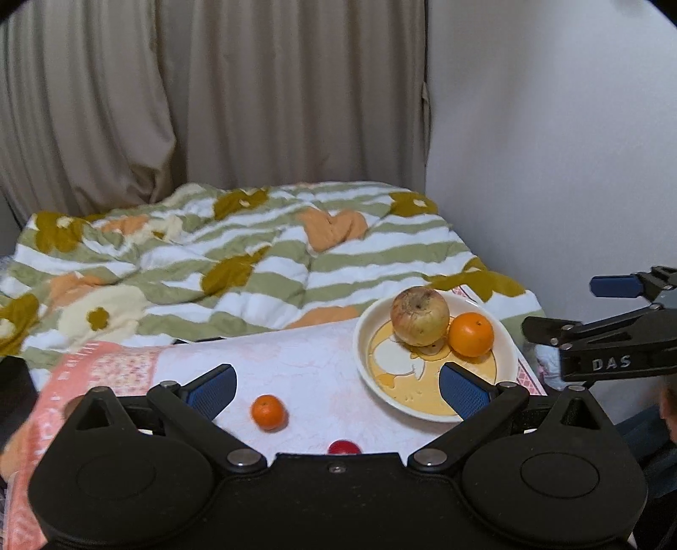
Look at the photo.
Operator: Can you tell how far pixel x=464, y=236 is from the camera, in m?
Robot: 1.151m
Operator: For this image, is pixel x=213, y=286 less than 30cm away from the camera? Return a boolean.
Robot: False
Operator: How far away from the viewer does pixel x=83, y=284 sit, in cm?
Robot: 71.6cm
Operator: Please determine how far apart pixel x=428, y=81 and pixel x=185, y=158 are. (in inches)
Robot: 43.7in
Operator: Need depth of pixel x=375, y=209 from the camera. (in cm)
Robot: 104.0cm
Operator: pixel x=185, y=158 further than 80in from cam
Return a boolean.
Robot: False
